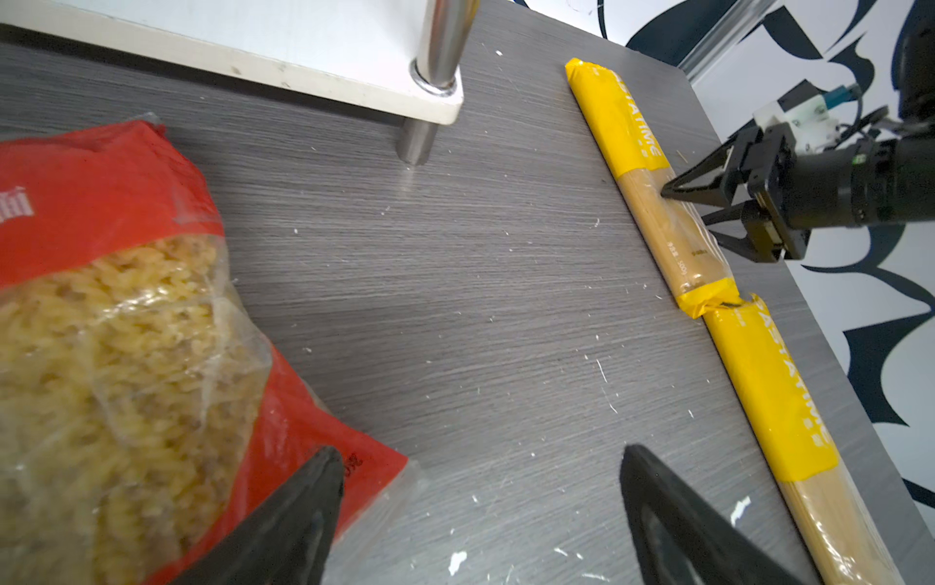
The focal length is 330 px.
If you tore the picture into two strips with a vertical tear separating the shiny shelf leg at pixel (440, 45) from the short red packet at pixel (126, 330), which strip would the short red packet at pixel (126, 330) be on, the right or left strip?
left
Dragging the short red packet at pixel (126, 330) to the right in the image: away from the centre or toward the centre?
toward the centre
After mirroring the image left-to-right, which would appear higher, the short red packet at pixel (126, 330) or the shiny shelf leg at pixel (440, 45)?
the shiny shelf leg
